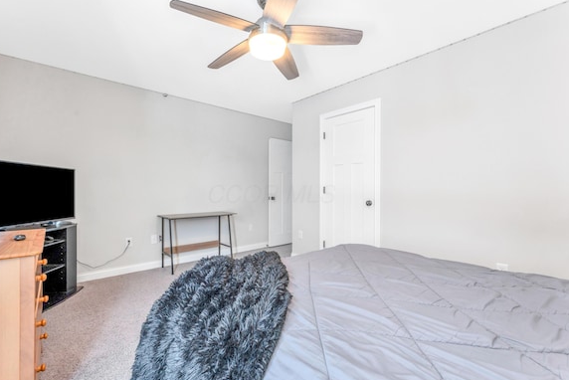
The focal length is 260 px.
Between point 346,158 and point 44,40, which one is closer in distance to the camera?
point 44,40

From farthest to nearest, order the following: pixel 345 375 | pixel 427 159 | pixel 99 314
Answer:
pixel 427 159 → pixel 99 314 → pixel 345 375

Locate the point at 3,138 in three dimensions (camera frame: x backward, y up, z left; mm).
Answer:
(-2375, 487, 2684)

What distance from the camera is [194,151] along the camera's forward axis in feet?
12.2

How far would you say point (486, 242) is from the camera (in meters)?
2.23

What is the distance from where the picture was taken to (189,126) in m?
3.66

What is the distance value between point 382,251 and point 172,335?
1.35 m

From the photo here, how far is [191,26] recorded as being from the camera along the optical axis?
2.04m

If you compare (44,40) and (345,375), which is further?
(44,40)

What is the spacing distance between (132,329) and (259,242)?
268cm

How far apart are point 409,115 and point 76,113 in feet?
11.5

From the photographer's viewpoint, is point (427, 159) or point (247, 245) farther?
point (247, 245)

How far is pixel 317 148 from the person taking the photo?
3.54 m

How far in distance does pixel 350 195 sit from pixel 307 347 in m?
2.60

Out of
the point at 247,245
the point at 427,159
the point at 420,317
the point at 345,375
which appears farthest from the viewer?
the point at 247,245

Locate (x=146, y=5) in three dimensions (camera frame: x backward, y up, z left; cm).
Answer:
(-180, 129, 97)

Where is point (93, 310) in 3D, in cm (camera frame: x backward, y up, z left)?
(-216, -104, 165)

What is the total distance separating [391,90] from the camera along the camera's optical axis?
9.21 feet

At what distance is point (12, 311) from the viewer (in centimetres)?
102

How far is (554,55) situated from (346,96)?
1.71 meters

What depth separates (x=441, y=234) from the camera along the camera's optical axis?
246 centimetres

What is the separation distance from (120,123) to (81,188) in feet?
2.86

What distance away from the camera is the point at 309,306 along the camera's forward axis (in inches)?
36.2
